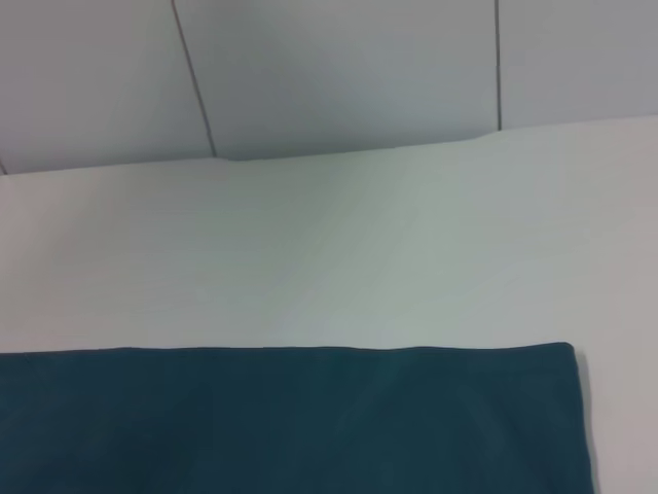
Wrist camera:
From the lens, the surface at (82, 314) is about 59.3 cm away.
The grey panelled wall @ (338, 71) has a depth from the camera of 82.1 cm.
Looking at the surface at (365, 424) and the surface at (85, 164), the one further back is the surface at (85, 164).
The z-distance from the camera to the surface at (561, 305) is 48.5 cm.
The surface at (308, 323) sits 51.8 cm from the camera.
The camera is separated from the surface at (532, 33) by 75.3 cm.
